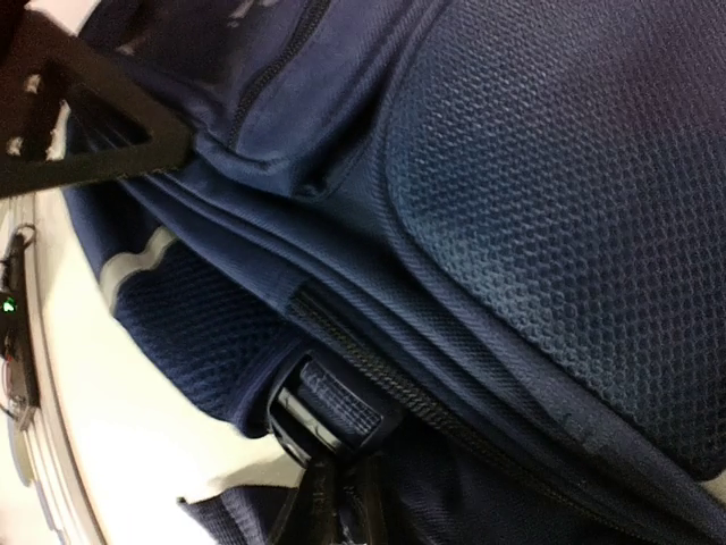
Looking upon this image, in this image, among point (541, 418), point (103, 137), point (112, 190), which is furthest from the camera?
point (112, 190)

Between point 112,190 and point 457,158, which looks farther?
point 112,190

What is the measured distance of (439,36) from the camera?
0.258 ft

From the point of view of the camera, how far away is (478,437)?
0.075m

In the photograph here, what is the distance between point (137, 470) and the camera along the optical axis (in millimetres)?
177

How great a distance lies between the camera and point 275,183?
103mm

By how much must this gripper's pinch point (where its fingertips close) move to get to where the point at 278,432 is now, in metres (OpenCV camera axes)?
(-0.023, -0.007, 0.007)

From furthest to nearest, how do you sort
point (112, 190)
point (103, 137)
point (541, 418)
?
point (112, 190) > point (103, 137) > point (541, 418)

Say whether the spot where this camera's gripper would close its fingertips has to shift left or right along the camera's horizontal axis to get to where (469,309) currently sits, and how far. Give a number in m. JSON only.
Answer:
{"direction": "right", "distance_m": 0.020}

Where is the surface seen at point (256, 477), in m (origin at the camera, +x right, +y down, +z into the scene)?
(-0.039, 0.082, 0.139)

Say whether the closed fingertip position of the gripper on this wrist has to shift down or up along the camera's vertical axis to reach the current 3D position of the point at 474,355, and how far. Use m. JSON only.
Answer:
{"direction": "up", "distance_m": 0.035}

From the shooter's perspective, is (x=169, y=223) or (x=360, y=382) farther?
(x=169, y=223)

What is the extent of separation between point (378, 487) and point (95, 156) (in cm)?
12.9

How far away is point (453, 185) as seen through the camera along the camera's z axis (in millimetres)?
76

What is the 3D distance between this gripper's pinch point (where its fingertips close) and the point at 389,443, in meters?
0.010

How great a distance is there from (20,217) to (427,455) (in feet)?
1.541

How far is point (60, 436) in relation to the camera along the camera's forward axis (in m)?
0.223

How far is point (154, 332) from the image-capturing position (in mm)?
112

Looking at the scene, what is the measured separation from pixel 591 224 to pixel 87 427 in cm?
29.2

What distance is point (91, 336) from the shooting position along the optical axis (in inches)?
8.58

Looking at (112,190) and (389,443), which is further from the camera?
(112,190)

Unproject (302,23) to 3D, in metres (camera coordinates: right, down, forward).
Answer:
(-0.016, -0.074, 0.099)

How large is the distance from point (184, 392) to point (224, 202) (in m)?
0.058

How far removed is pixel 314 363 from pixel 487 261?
53 mm

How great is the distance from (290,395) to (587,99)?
0.101m

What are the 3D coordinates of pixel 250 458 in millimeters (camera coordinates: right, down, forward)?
(-42, 74, 142)

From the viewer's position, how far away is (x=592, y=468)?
0.062 metres
